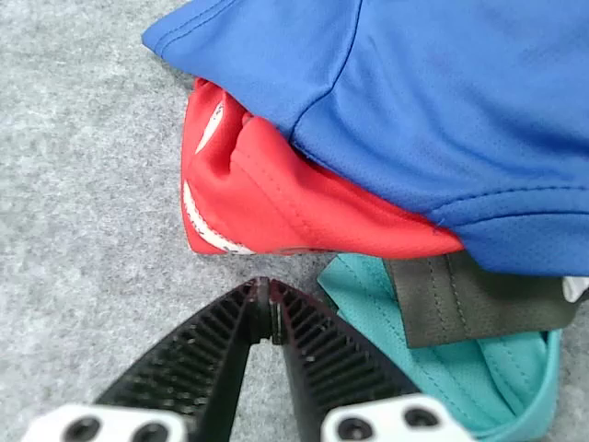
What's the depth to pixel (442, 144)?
107 millimetres
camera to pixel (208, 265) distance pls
159 millimetres
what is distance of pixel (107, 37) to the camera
195 millimetres
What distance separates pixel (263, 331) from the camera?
117 millimetres
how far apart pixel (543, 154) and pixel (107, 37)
186 millimetres
